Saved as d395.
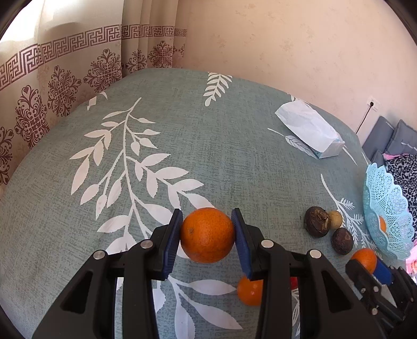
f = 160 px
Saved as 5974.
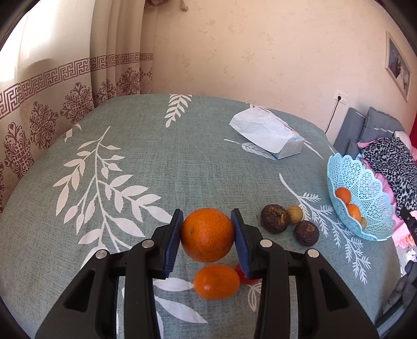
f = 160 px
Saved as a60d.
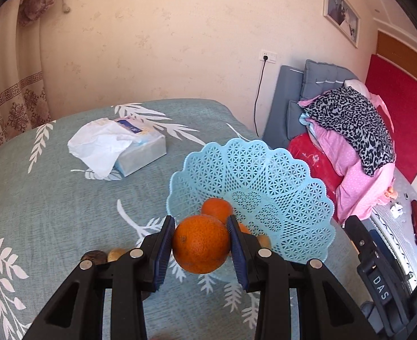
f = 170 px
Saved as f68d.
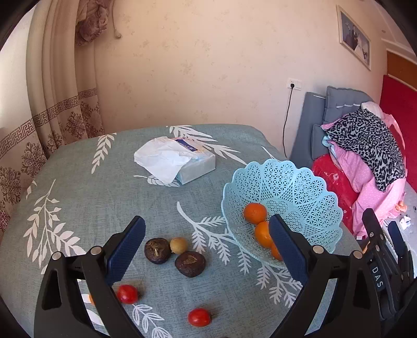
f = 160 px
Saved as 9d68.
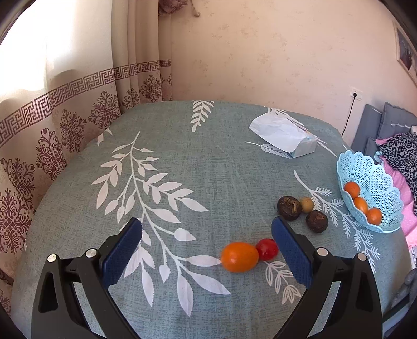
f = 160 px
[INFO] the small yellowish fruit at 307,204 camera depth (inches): 8.3
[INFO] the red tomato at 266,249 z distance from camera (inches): 6.5
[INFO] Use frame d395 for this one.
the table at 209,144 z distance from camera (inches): 9.2
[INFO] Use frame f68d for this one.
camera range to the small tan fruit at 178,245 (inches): 8.1
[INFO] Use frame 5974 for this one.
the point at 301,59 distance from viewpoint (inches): 31.0
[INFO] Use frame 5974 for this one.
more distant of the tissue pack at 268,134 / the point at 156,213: tissue pack at 268,134
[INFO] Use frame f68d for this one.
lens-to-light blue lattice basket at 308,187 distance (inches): 10.9
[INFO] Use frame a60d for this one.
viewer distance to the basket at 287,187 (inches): 10.1
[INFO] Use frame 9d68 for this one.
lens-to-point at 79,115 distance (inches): 14.4
